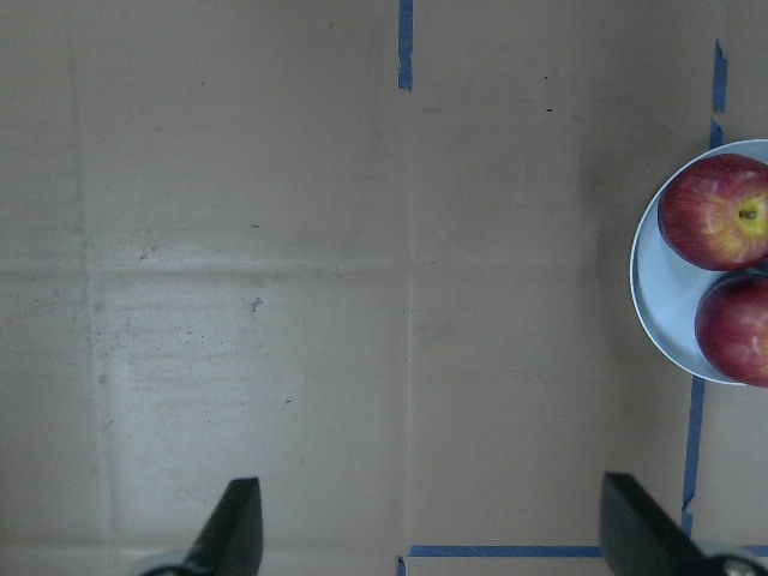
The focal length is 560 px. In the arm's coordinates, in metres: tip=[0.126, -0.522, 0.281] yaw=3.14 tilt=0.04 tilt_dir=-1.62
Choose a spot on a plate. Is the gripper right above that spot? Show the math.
Plate: pixel (667, 285)
Where the gripper would land: (404, 341)
Error right in the image ≈ 0.201 m
Error up in the image ≈ 0.040 m
Image right, in the arm's axes = (cos(yaw), sin(yaw)) = (cos(3.14), sin(3.14)) = (-1.000, 0.002)
Image up, in the arm's axes = (-sin(yaw), cos(yaw)) = (-0.002, -1.000)
Move = error right × image right + error up × image up = 0.201 × (-1.000, 0.002) + 0.040 × (-0.002, -1.000) = (-0.201, -0.040) m
New position = tip + move = (0.126, -0.522) + (-0.201, -0.040) = (-0.075, -0.562) m
Distance to move = √((-0.201)² + (-0.040)²) = 0.205 m
Lined up (within 0.02 m)? 0.205 ≥ 0.02, so no
